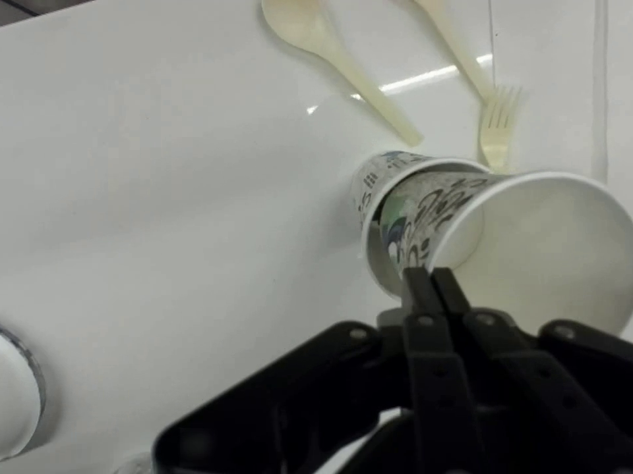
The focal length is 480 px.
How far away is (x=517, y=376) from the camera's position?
9.5cm

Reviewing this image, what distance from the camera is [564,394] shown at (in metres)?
0.089

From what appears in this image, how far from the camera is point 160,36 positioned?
1.046 ft

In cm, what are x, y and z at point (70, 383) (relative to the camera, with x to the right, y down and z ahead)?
(-19.6, 11.8, 39.9)

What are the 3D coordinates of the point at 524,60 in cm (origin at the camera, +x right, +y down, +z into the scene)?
(15.5, -13.1, 35.3)

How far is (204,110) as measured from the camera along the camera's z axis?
338 mm

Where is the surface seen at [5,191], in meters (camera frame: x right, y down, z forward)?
(-0.211, -0.031, 0.342)

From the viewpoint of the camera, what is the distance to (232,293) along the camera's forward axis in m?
0.390

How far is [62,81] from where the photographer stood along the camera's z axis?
0.321 m

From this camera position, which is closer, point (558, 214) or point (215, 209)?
point (558, 214)

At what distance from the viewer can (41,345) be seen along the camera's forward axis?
0.385 m

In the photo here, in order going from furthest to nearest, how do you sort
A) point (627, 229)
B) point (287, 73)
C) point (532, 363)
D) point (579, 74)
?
point (579, 74), point (287, 73), point (627, 229), point (532, 363)

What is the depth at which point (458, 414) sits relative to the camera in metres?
0.084

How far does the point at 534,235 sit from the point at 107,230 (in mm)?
287

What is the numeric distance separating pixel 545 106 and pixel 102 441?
1.498 feet

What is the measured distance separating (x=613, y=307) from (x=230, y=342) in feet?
0.961

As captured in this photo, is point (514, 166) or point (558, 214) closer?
point (558, 214)

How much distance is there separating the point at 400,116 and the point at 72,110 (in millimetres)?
224

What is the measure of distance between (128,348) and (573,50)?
41.5 centimetres

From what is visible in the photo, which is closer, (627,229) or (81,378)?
(627,229)

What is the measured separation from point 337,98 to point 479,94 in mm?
109

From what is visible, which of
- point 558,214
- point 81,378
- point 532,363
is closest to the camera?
point 532,363

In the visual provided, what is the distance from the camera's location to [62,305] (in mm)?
375
